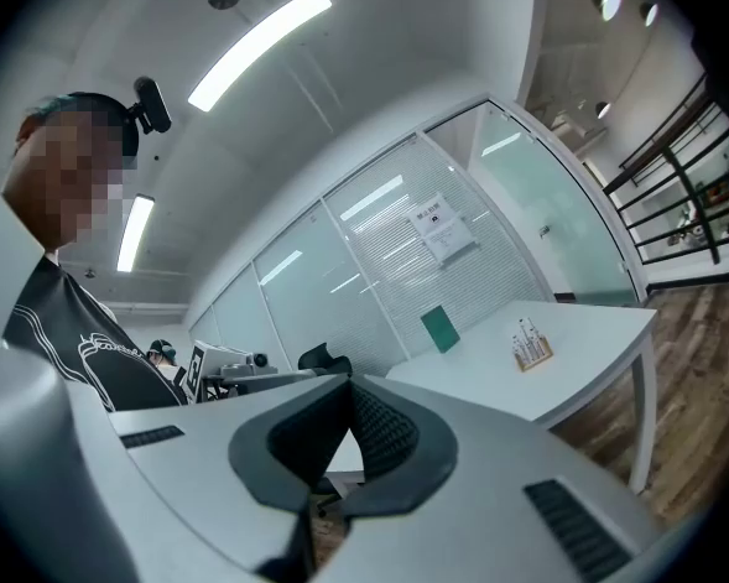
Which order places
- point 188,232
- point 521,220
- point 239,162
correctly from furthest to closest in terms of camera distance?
1. point 188,232
2. point 239,162
3. point 521,220

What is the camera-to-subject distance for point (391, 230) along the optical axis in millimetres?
1473

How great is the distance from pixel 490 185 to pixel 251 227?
105.10 inches

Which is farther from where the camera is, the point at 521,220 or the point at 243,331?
the point at 243,331

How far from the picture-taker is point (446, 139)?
140.7cm

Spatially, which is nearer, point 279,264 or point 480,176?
point 480,176

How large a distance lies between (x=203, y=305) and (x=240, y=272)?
1.141 m

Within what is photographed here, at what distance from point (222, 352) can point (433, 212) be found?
5.031ft

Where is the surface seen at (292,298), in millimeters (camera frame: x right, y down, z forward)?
(-711, 77, 1776)

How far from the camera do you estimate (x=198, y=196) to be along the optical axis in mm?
1848

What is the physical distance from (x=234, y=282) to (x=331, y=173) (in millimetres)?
1806

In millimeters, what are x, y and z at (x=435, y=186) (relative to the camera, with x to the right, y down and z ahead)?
(587, -854, 1363)

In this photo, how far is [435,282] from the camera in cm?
135.0

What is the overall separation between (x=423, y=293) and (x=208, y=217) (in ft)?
10.311

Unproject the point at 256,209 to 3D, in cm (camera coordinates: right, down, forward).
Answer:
(-136.2, -103.6, 203.8)

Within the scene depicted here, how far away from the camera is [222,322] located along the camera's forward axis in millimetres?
2207

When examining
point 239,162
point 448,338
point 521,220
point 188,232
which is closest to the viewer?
point 448,338

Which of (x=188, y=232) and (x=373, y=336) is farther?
(x=188, y=232)

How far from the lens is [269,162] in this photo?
79.42 inches

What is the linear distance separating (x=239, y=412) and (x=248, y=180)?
3067mm

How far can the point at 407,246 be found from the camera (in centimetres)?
142.5

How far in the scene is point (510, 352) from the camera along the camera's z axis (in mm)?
594

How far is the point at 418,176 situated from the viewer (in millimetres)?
1407
